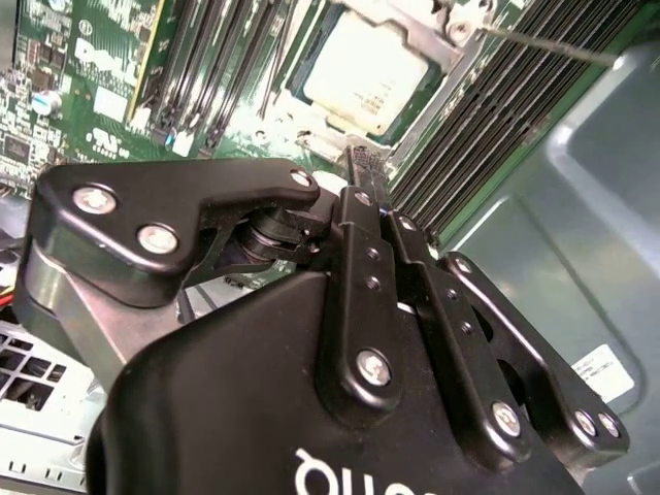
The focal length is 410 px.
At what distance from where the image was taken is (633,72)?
170 mm

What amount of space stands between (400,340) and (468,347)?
1.7cm

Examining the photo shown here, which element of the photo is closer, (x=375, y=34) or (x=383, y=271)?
(x=383, y=271)

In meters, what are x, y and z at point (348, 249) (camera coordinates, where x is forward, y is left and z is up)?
(0.096, -0.005, -0.001)

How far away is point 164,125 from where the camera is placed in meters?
0.18

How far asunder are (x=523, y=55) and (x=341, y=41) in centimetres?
7.8

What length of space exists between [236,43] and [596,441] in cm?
17.8

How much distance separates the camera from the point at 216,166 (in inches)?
4.00

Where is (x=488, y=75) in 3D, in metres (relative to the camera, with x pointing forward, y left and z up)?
(0.178, -0.070, 0.075)

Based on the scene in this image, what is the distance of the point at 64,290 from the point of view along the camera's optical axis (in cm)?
7.2

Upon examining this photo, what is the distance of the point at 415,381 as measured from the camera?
8.0 cm

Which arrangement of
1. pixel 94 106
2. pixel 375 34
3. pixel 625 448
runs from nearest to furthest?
pixel 625 448, pixel 375 34, pixel 94 106

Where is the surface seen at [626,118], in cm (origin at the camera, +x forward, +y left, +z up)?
(16.4, -12.1, 5.2)

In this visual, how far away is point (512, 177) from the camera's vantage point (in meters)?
0.21

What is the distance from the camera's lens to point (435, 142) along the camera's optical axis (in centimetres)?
19.6

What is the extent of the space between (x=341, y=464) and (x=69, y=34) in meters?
0.20

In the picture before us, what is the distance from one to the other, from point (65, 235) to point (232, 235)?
5.0 cm

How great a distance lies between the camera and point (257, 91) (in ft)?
0.59

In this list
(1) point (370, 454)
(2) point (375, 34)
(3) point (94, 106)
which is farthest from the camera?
(3) point (94, 106)

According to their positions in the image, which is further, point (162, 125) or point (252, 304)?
point (162, 125)

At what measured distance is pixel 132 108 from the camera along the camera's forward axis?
0.15m

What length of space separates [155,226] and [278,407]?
4.0 cm

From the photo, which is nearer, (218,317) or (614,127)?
(218,317)
